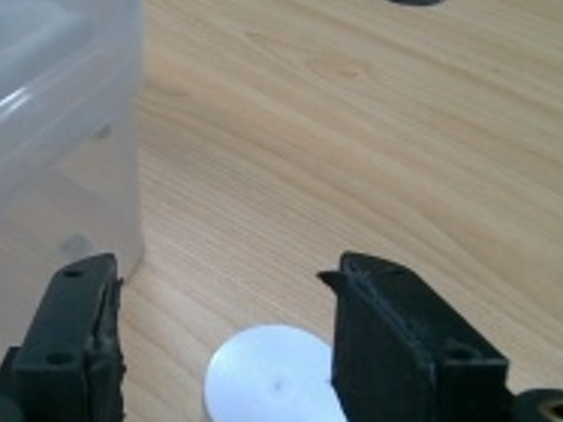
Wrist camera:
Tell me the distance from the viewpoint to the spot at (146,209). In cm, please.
28.1 cm
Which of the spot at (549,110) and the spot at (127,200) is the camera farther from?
the spot at (549,110)
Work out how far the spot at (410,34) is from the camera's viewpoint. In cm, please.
38.1 cm
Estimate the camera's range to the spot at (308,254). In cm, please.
27.5 cm
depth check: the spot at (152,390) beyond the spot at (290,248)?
nope
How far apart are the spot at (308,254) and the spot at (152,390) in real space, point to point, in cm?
8.7 cm
